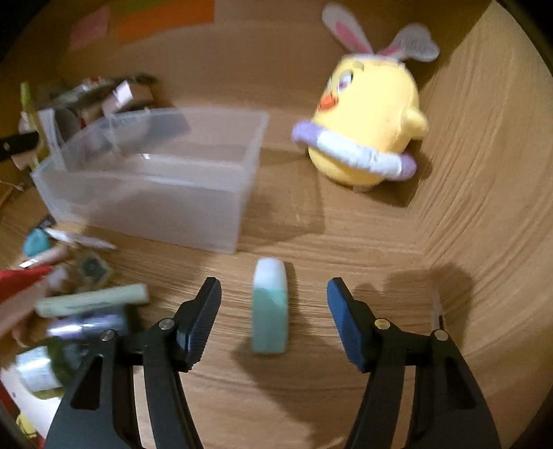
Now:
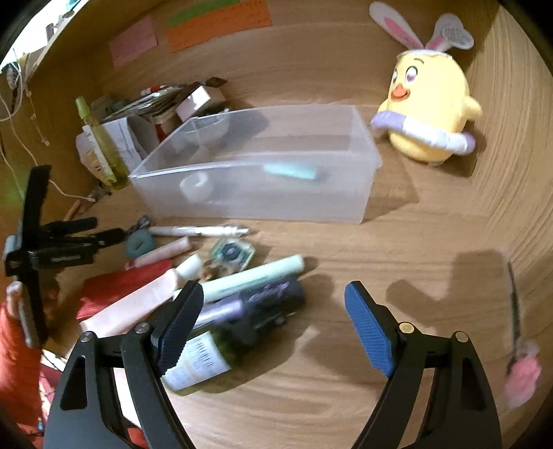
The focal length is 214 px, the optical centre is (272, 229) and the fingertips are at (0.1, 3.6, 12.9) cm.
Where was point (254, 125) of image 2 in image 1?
[174, 129]
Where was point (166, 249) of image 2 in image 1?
[49, 254]
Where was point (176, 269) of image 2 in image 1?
[48, 277]
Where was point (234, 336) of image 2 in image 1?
[68, 357]
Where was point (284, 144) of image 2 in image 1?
[195, 152]
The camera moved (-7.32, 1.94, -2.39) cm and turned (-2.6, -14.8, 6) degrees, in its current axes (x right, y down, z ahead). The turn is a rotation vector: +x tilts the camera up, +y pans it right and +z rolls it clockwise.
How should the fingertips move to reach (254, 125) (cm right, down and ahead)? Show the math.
Same point in image 1: (174, 129)
Lens distortion: too large to triangulate
Estimated depth ≈ 29.5 cm
Right of the camera ≈ -2.8 cm
Down from the camera ≈ -15.6 cm
Offset = (right, down, depth) - fingertips = (-2.8, -15.6, 29.5) - (0.1, 3.6, 12.9) = (-2.9, -19.2, 16.6) cm
Is that point where the fingertips would close? no
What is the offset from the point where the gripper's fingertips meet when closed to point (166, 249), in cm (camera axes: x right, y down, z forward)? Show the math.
Same point in image 1: (49, 254)
Lens distortion: too large to triangulate
Estimated depth ≈ 20.5 cm
Right of the camera ≈ -11.2 cm
Down from the camera ≈ 2.2 cm
Offset = (right, down, depth) - fingertips = (-11.2, 2.2, 20.5) - (0.1, 3.6, 12.9) = (-11.3, -1.4, 7.6) cm
Is that point where the fingertips would close? no
